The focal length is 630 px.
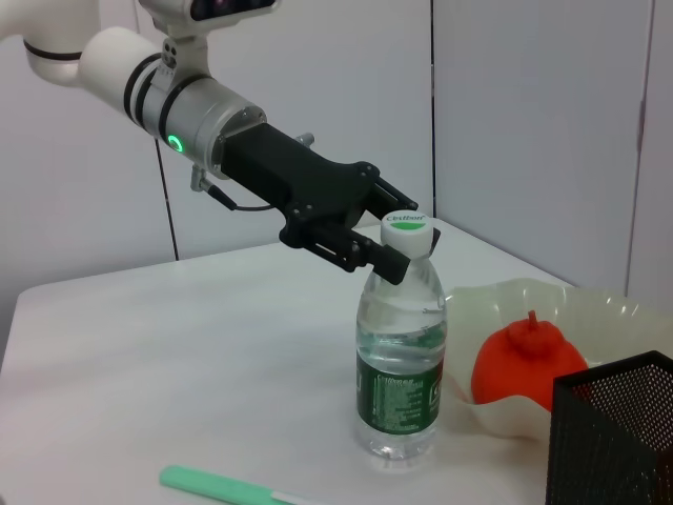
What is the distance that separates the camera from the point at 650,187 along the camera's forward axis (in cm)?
59.6

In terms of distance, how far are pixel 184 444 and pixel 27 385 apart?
0.194 metres

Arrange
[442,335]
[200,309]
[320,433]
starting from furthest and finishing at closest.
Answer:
[200,309]
[320,433]
[442,335]

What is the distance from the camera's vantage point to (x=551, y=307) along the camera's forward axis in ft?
1.922

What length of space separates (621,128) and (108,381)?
0.535m

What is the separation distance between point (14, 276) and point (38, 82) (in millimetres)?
246

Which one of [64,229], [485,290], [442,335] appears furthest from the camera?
[64,229]

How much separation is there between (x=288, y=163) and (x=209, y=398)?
0.245 m

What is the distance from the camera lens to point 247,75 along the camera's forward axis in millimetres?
837

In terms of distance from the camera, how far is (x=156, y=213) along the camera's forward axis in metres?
0.859

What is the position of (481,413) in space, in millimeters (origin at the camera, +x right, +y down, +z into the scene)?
(97, 113, 452)

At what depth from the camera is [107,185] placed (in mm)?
826

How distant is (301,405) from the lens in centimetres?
52.9

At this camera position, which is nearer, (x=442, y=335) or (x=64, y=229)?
(x=442, y=335)

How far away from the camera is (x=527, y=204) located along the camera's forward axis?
77.7 cm

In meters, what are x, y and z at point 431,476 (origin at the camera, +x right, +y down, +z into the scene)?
(0.060, 0.152, 0.439)

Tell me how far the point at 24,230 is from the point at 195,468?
0.490m

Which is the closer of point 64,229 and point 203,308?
point 203,308

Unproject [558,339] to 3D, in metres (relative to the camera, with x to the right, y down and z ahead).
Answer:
(0.159, 0.063, 0.474)

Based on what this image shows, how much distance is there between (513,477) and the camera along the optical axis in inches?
17.04

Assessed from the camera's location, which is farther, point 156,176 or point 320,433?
point 156,176

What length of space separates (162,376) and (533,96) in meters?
0.500

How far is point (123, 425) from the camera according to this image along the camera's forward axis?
517mm
